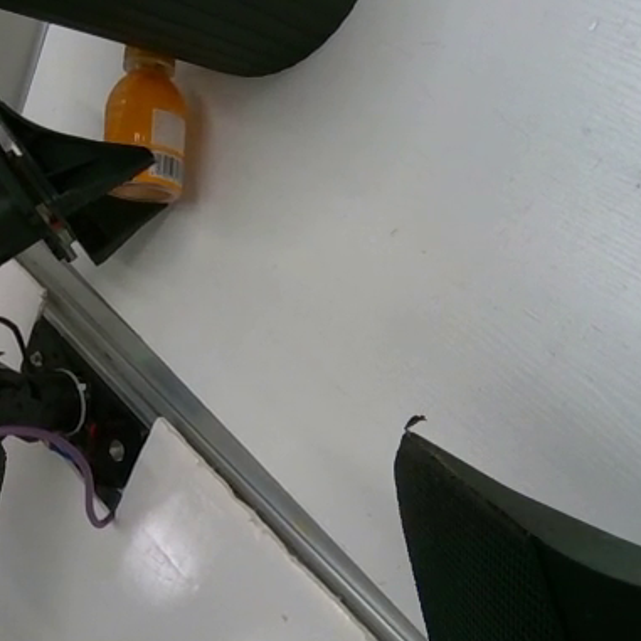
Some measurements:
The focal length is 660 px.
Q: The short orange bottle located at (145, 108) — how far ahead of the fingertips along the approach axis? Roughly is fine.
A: 37 centimeters.
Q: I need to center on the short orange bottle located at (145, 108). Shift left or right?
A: Left.
